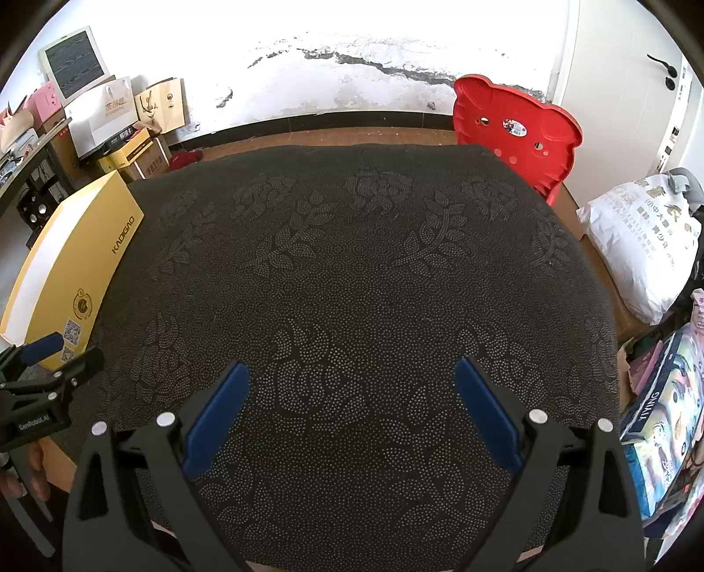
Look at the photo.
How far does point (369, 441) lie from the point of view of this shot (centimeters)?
18.4 centimeters

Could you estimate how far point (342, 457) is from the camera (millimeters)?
178 millimeters

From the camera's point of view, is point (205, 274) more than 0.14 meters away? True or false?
true

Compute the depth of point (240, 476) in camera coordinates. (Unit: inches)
6.5 inches

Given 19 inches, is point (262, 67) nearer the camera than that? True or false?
false

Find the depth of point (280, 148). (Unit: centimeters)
43.2 centimeters

